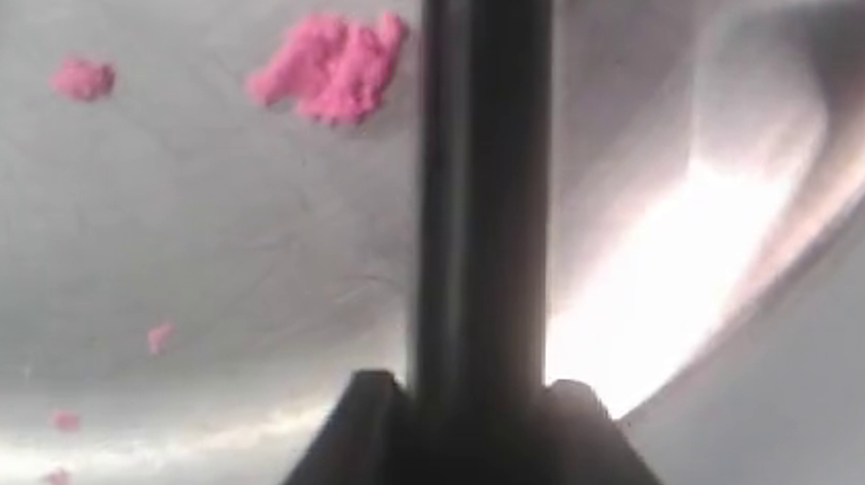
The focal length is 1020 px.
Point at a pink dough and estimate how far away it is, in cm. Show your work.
Pixel: (335, 67)
Endpoints: (282, 45), (390, 77)
Size in pixels = √((390 - 282)² + (77 - 45)²) = 113 px
Physical size ≈ 1.4 cm
Distance from the camera = focal length × physical size / size in pixels = 1020 × 1.4 / 113 = 12.6 cm
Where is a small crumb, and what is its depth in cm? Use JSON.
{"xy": [61, 481], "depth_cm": 15.0}
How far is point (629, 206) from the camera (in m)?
0.13
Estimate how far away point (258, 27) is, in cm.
12.9
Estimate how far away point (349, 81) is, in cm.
13.1
